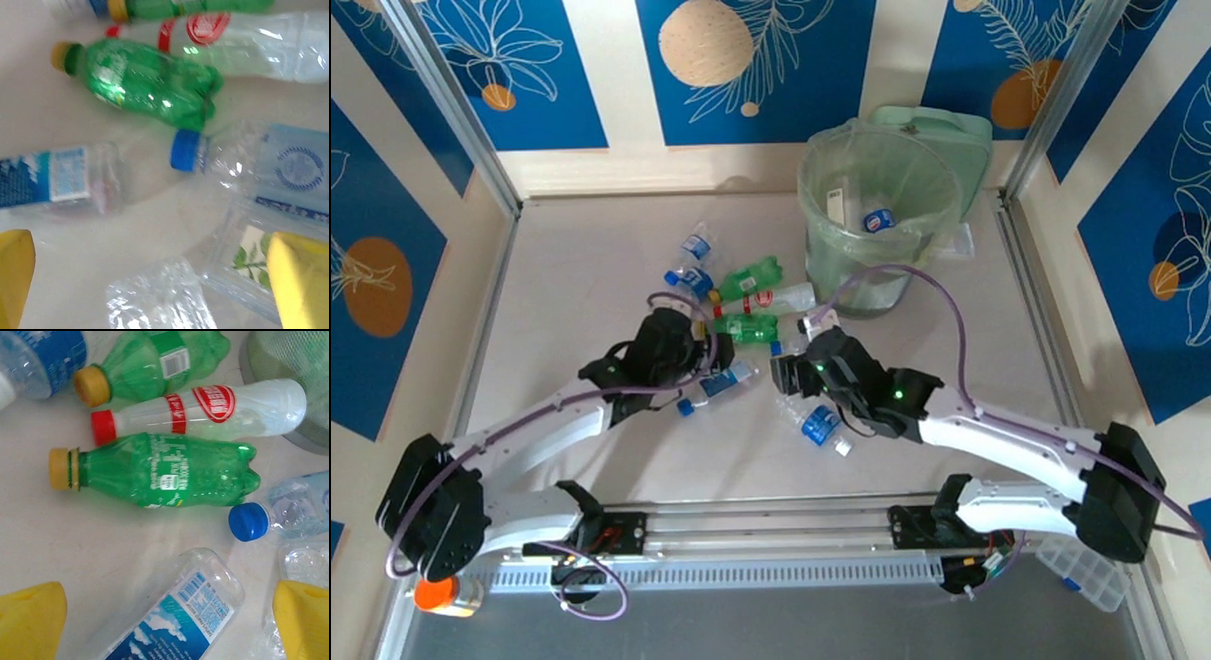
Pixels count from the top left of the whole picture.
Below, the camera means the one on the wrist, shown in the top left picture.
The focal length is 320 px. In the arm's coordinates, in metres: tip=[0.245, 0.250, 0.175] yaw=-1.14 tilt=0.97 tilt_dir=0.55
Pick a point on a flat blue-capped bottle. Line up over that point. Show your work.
Flat blue-capped bottle: at (312, 174)
Going straight down, the gripper lands at: (188, 280)
Offset right in the picture ~ 0.082 m
Offset up in the picture ~ 0.056 m
Picture right, in the arm's axes = (cos(yaw), sin(yaw)) = (cos(-1.14), sin(-1.14)) = (0.418, -0.909)
Picture up, in the arm's axes = (-sin(yaw), cos(yaw)) = (0.909, 0.418)
Move = offset right * picture right + offset up * picture up = 0.082 * (0.418, -0.909) + 0.056 * (0.909, 0.418) = (0.085, -0.051) m
Target = tip + move = (0.245, 0.250) + (0.085, -0.051) = (0.330, 0.199) m
Length of the move = sqrt(0.085**2 + (-0.051)**2) = 0.099 m
Lined up before moving (within 0.02 m)? 0.099 >= 0.02, so no
